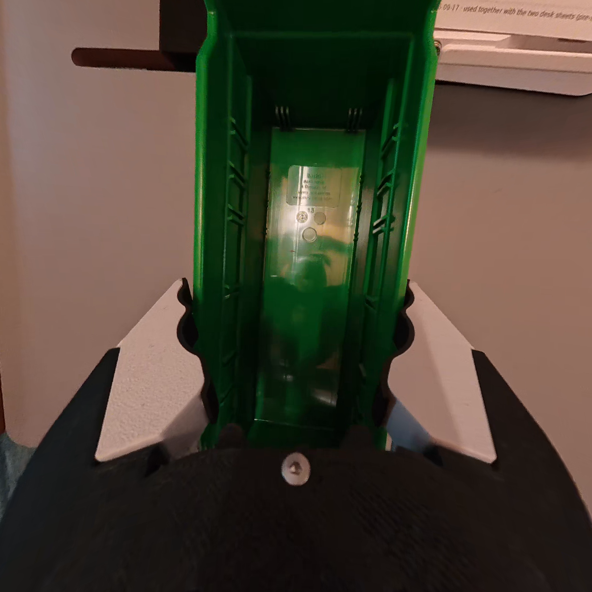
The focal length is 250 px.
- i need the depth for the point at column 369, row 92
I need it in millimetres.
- About 167 mm
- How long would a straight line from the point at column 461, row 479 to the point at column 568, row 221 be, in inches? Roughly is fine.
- About 14 in
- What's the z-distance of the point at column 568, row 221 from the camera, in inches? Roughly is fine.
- About 11 in
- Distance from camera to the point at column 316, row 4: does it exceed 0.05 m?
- Yes
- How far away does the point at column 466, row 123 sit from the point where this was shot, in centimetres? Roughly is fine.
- About 27 cm
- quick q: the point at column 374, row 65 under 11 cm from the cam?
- No
